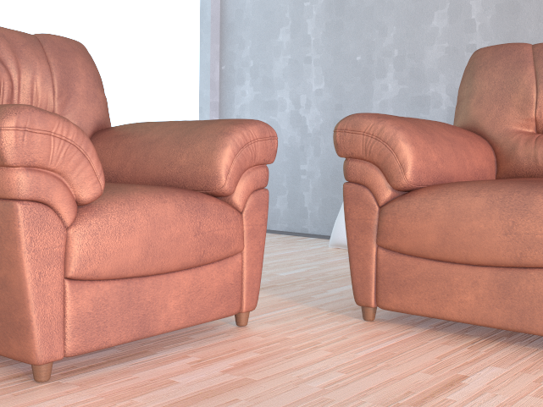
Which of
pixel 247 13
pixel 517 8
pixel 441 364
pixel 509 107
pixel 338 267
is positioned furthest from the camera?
pixel 247 13

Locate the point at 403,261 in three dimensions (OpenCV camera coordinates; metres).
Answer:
(0.40, 0.17, 2.24)

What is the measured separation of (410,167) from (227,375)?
0.84 metres

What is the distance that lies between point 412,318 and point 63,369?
1.12 m

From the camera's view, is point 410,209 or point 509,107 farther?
point 509,107

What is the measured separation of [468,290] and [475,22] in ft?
7.17

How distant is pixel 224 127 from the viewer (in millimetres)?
2191

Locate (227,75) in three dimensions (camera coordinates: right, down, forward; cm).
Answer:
(-29, -85, 496)

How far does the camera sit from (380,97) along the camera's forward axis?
425cm

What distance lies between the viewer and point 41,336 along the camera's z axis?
65.5 inches

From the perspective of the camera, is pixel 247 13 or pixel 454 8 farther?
pixel 247 13

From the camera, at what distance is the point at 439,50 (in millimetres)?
4010

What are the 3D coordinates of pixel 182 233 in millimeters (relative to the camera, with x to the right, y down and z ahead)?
(-232, 77, 1963)

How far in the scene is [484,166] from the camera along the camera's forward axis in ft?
8.61

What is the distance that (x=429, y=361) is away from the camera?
192cm

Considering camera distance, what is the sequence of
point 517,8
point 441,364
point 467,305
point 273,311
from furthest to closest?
point 517,8, point 273,311, point 467,305, point 441,364

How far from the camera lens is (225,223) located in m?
2.10

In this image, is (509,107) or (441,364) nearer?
(441,364)

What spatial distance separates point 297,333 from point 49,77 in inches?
44.2

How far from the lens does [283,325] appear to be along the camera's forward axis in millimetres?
2292

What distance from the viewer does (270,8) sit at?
15.4 ft

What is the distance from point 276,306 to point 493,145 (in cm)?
99

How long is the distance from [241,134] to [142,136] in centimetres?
38
